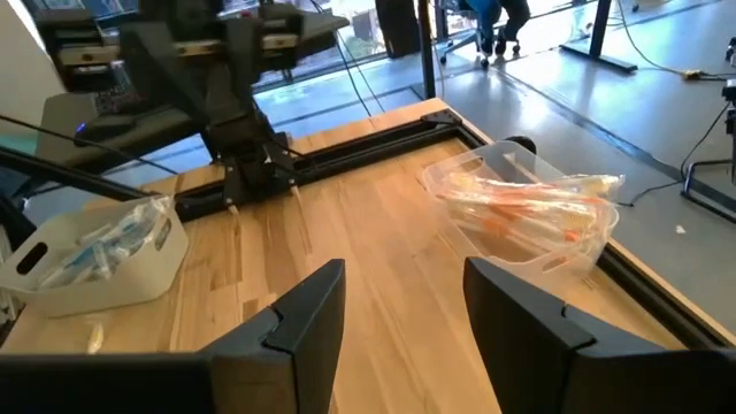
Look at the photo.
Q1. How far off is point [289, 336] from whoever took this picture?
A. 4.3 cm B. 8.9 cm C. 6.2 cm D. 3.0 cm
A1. C

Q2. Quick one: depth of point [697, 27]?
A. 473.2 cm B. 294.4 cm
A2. B

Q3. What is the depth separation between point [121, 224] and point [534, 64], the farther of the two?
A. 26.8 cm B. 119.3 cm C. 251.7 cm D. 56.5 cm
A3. C

